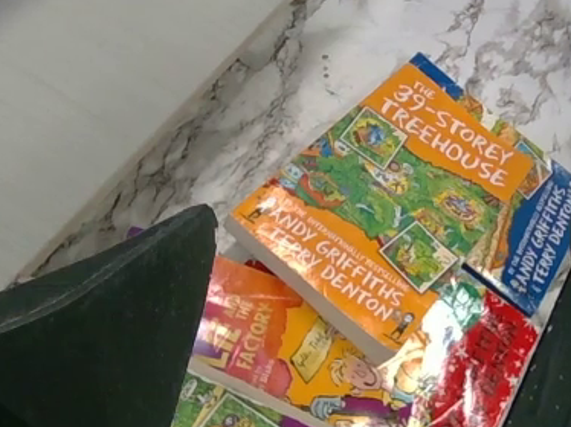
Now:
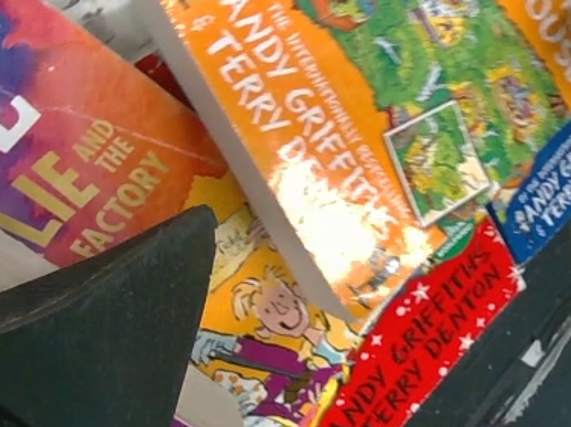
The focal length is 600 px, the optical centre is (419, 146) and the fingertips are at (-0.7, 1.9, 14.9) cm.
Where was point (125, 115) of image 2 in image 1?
[244, 288]
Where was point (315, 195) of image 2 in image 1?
[347, 292]
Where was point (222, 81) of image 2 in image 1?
[281, 250]
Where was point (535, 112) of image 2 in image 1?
[476, 209]
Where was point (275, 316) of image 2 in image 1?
[359, 379]
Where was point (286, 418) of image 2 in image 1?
out of view
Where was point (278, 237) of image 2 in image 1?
[342, 328]
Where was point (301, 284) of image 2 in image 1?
[364, 350]
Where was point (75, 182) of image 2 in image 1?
[229, 329]
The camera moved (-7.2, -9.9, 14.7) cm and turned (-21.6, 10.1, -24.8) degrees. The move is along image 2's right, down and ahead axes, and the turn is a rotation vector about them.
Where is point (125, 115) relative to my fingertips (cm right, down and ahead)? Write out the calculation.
In image 1: (244, 288)
Lens distortion: small
Corrected for the turn = (244, 288) rotated by (21.6, -10.1, 24.8) degrees = (124, -51)
Disparity in y = -51 - 115 = -166 px
Pixels from centre = -51 - 146 = -197 px
Depth = (focal length * move down - pixels from centre * move ahead) / disparity = (600 * (-9.9) - (-197) * 14.7) / (-166) = (-5940 - (-2895.9)) / (-166) = -3044.1 / (-166) = 18.3 cm
Right of the camera = (x - centre x) * depth / focal length = (125 - 419) * 18.3 / 600 = -9.0 cm
Down from the camera = (y - centre y) * depth / focal length = (115 - 146) * 18.3 / 600 = -0.9 cm
From the fingertips = (right, down, depth) - fingertips = (-9.0, -0.9, 18.3) - (-0.7, 1.9, 14.9) = (-8.3, -2.8, 3.4) cm
If I closed now, would that point be between the fingertips? no
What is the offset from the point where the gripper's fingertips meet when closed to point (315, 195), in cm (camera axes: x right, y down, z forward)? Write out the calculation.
In image 1: (347, 292)
Lens distortion: small
Corrected for the turn = (347, 292) rotated by (21.6, -10.1, 24.8) degrees = (232, 1)
Disparity in y = 1 - 195 = -194 px
Pixels from centre = 1 - 146 = -145 px
Depth = (focal length * move down - pixels from centre * move ahead) / disparity = (600 * (-9.9) - (-145) * 14.7) / (-194) = (-5940 - (-2131.5)) / (-194) = -3808.5 / (-194) = 19.6 cm
Right of the camera = (x - centre x) * depth / focal length = (315 - 419) * 19.6 / 600 = -3.4 cm
Down from the camera = (y - centre y) * depth / focal length = (195 - 146) * 19.6 / 600 = 1.6 cm
From the fingertips = (right, down, depth) - fingertips = (-3.4, 1.6, 19.6) - (-0.7, 1.9, 14.9) = (-2.7, -0.3, 4.7) cm
If I closed now, would that point be between the fingertips? no
